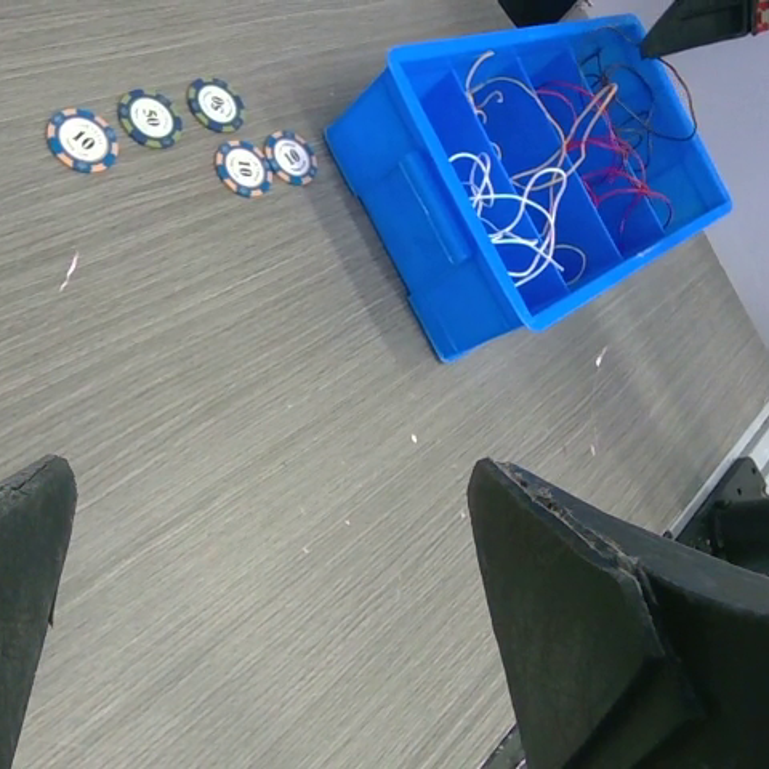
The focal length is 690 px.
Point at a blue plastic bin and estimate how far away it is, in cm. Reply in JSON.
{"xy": [410, 124], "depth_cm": 43.1}
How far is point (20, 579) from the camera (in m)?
0.116
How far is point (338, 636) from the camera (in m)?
0.397
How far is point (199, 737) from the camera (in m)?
0.342
